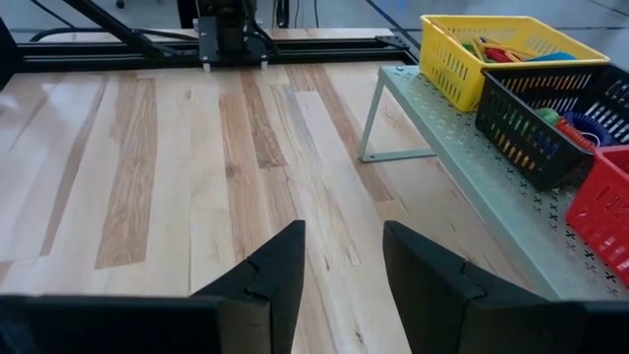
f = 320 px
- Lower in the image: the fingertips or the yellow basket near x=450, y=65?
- the fingertips
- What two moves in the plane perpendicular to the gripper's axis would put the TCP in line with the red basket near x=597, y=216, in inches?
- right: 6.8in, down: 1.5in
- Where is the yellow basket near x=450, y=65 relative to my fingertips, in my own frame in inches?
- right: 4.8in, up: 2.0in, forward: 9.3in
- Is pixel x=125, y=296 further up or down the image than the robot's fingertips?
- down
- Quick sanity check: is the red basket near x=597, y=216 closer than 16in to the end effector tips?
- yep
